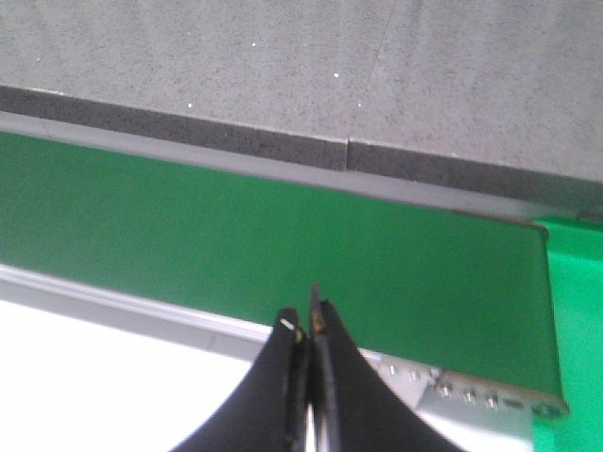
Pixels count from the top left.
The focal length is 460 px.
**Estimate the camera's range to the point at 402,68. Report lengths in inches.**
Approximately 20.6 in.

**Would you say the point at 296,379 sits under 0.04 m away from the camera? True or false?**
False

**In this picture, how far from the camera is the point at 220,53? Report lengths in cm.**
Around 54.4 cm.

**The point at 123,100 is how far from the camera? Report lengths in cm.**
About 47.9 cm from the camera.

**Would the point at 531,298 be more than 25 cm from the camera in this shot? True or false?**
True

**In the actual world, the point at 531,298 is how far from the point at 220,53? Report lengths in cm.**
Somewhere around 41.4 cm.

